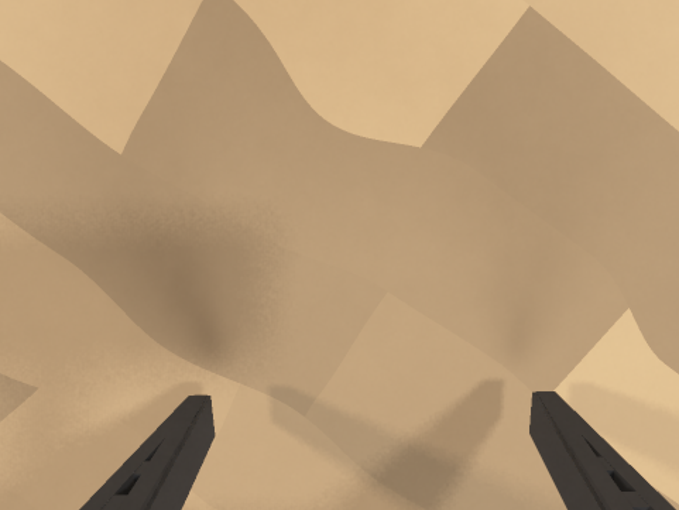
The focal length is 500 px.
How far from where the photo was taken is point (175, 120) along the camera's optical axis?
0.115 metres

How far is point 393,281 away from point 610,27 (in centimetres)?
7.3

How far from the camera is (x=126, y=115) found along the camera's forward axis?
11.6cm

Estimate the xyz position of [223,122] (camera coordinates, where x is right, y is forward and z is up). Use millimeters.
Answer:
(-26, 115, 30)

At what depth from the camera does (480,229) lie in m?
0.118

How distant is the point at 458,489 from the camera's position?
0.457 feet

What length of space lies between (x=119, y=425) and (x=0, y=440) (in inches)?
1.32

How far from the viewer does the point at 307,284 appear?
0.410 ft

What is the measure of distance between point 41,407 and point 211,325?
0.174 ft

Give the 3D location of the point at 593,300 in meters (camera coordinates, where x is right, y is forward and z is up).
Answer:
(0.062, 0.122, -0.011)

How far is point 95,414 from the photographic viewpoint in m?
0.139

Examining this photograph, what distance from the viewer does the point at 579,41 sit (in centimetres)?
10.5

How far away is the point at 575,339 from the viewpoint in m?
0.125

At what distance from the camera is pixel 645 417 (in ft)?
0.426

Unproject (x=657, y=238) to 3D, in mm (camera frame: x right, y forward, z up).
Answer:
(75, 116, 4)
